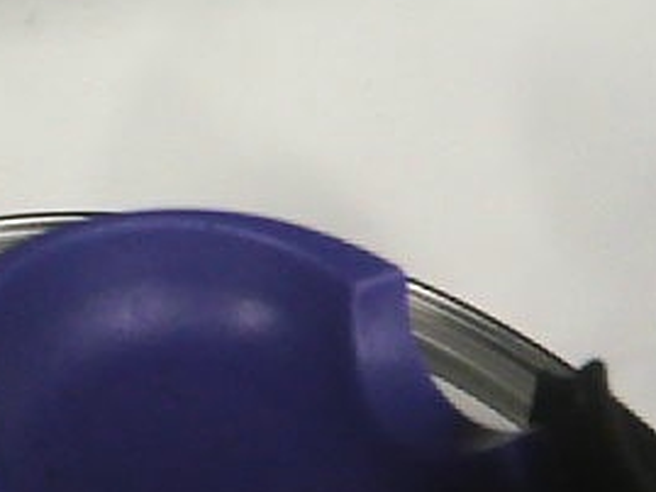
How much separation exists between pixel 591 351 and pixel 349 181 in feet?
0.49

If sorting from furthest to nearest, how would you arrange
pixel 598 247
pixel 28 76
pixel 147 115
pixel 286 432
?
1. pixel 598 247
2. pixel 147 115
3. pixel 28 76
4. pixel 286 432

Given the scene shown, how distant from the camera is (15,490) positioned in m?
0.10

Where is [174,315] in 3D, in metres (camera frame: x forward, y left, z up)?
(0.125, 0.016, -0.007)

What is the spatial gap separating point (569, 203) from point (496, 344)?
0.25m

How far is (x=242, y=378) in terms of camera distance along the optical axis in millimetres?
123

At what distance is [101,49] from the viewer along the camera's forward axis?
0.32 metres

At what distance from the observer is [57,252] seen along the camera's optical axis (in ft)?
0.40

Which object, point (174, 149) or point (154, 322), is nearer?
point (154, 322)

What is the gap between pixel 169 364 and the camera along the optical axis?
0.12 meters

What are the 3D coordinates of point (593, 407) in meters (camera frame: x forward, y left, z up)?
(0.106, -0.022, -0.013)

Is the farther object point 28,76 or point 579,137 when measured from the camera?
point 579,137

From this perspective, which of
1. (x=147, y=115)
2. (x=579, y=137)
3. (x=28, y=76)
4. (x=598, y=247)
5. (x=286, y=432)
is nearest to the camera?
(x=286, y=432)

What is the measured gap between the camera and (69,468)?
0.11m

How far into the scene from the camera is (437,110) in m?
0.39

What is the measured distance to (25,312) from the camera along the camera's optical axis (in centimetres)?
11.7

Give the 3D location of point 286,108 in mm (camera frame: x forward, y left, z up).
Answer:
(361, 12, 41)

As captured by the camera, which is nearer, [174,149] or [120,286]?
[120,286]

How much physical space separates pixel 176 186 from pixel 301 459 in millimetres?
246

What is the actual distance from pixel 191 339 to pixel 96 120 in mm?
220

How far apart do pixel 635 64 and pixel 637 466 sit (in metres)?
0.34

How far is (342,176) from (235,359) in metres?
0.26

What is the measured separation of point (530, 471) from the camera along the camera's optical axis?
112 mm
